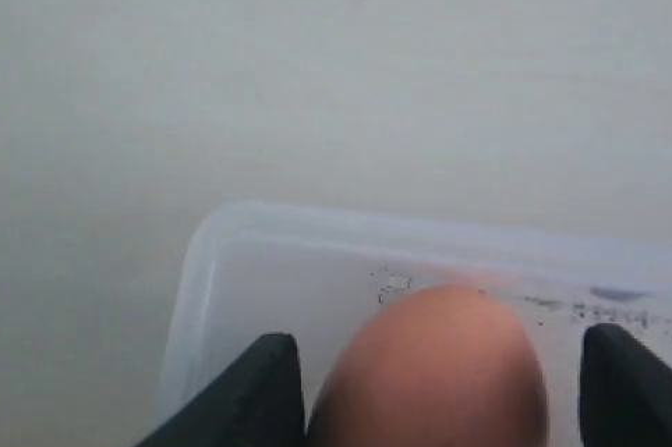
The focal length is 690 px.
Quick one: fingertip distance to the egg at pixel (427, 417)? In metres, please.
About 0.018 m straight-line.
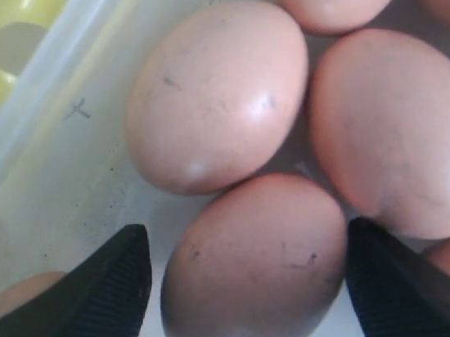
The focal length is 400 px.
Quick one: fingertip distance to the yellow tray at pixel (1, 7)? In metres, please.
About 0.094 m straight-line.
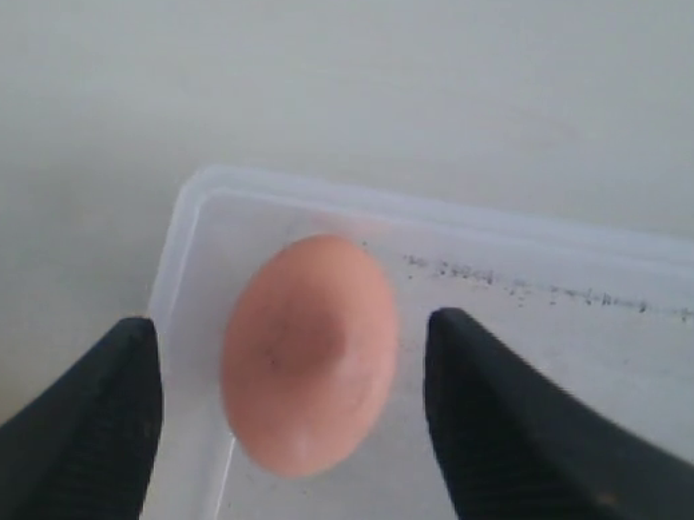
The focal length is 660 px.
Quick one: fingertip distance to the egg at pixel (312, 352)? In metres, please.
About 0.029 m straight-line.
